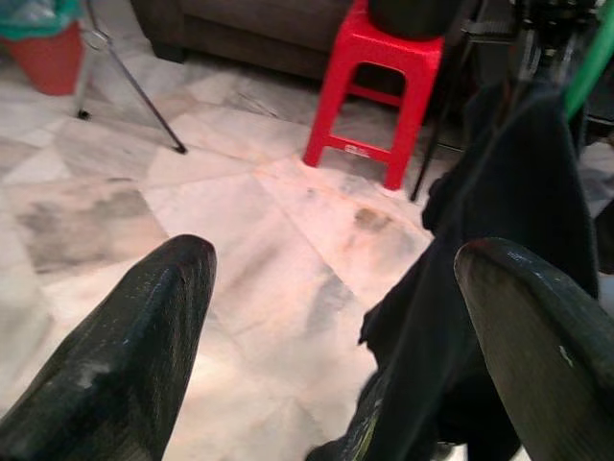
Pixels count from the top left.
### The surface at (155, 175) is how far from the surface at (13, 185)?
36.2 cm

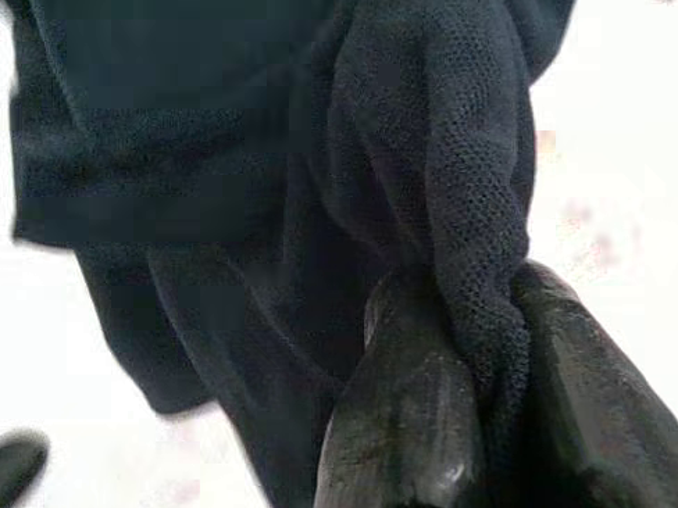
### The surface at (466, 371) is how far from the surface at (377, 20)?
5.2 cm

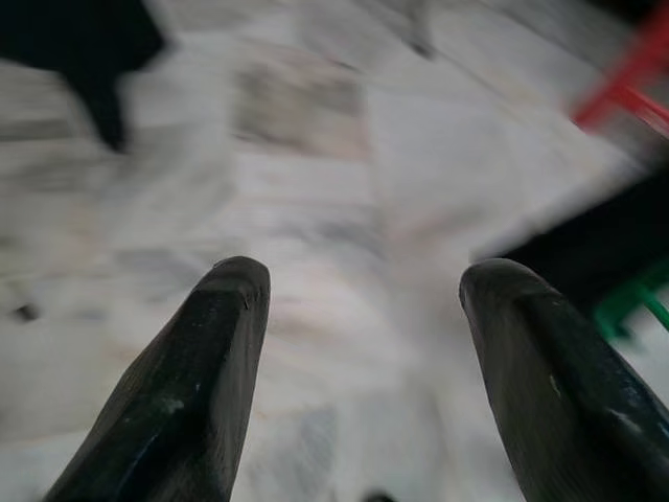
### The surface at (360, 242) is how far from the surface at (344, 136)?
25.5 cm

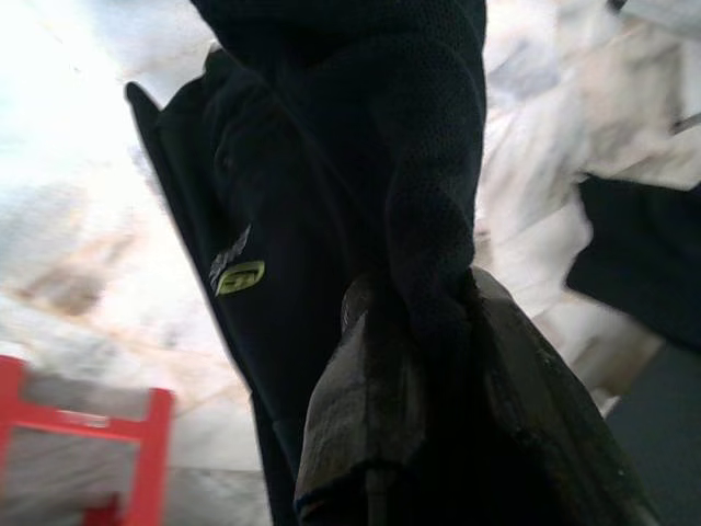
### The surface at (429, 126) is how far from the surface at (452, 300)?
2.9 cm

